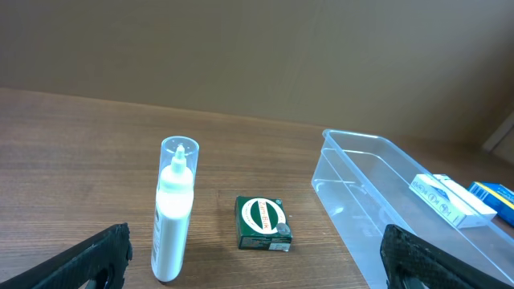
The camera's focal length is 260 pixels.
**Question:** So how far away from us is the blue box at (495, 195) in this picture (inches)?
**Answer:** I'd say 20.2in.

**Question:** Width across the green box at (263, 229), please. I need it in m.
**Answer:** Around 0.063m across.

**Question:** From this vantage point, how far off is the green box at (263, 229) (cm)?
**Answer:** Close to 30.3cm.

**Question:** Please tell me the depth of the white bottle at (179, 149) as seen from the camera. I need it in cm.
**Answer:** I'd estimate 20.4cm.

